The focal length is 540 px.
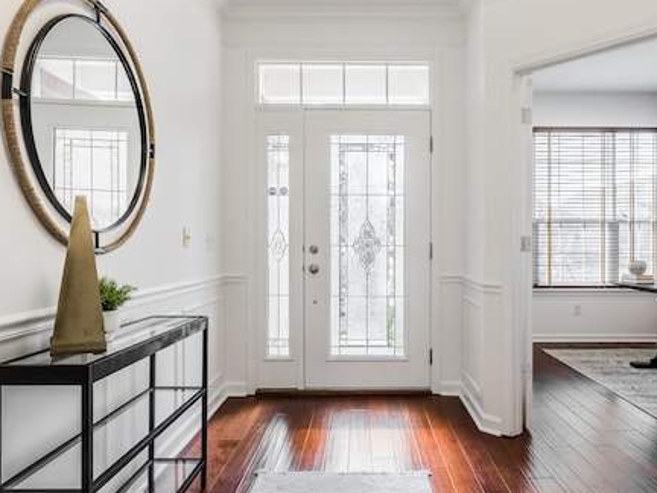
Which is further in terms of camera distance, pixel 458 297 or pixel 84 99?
pixel 458 297

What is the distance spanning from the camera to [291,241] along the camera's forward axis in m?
4.04

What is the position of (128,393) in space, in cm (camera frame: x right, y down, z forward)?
(-85, 63, 243)

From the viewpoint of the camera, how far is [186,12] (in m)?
3.19

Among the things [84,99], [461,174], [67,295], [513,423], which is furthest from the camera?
[461,174]

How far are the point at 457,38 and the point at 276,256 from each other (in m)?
2.09

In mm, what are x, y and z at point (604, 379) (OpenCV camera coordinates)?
(2269, 1096, 4219)

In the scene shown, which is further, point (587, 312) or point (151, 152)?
point (587, 312)

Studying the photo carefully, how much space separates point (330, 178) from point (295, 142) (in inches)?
14.6

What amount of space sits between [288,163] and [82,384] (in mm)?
2696

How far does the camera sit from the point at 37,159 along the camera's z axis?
5.58 ft

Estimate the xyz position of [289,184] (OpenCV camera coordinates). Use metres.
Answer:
(-0.28, -0.46, 4.03)

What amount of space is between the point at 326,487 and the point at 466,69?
114 inches

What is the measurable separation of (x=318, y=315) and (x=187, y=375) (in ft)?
3.68

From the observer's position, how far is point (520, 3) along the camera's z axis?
2987 millimetres

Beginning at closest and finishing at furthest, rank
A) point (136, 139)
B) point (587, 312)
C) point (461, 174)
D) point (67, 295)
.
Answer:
point (67, 295)
point (136, 139)
point (461, 174)
point (587, 312)

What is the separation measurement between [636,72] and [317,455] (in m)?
4.65

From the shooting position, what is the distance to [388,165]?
3969 millimetres

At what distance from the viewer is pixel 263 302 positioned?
4.05 metres

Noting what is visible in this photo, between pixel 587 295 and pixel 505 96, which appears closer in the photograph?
pixel 505 96

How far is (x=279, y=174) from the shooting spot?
160 inches

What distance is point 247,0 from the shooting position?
12.7ft

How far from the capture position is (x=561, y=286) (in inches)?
222
